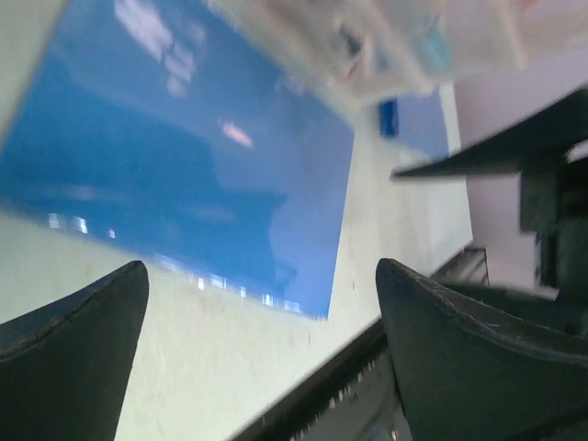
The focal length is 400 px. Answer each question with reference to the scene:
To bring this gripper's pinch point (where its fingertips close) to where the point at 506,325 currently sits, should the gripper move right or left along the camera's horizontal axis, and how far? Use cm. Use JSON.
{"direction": "right", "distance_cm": 5.8}

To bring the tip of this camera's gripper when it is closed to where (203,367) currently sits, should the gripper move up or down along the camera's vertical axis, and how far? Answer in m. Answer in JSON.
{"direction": "down", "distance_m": 0.066}

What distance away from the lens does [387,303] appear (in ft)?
0.448

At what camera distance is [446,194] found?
0.592 m

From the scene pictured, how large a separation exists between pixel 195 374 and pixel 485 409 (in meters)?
0.174

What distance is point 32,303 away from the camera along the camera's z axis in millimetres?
154

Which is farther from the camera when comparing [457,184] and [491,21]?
[457,184]

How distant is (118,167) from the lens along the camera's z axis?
18.9 cm

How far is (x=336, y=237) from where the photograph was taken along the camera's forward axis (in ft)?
1.137

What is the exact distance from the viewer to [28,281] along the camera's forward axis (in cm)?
15.3

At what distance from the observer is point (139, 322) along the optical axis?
13.5 cm

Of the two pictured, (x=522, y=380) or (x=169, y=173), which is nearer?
(x=522, y=380)

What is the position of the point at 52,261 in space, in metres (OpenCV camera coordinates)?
(-0.104, 0.018, 0.161)

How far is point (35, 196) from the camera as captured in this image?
0.157 m

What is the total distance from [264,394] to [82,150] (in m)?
0.188

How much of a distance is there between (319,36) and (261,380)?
0.255m

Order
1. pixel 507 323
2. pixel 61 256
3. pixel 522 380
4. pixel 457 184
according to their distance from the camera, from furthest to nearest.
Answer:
pixel 457 184 → pixel 61 256 → pixel 507 323 → pixel 522 380

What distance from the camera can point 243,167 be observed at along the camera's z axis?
0.853 feet

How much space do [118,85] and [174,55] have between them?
44mm

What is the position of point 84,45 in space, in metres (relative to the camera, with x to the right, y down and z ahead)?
(-0.099, -0.083, 0.179)

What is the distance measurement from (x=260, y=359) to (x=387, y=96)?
0.820 feet

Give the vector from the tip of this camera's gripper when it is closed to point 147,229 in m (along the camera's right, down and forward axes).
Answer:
(-0.063, -0.014, 0.050)

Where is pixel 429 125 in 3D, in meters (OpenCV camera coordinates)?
(0.165, -0.116, 0.496)

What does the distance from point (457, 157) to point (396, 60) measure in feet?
0.360

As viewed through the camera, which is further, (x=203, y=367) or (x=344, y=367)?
(x=344, y=367)

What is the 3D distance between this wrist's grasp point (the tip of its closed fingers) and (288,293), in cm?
14.3

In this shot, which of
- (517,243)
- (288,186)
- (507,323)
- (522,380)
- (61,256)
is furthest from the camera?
(517,243)
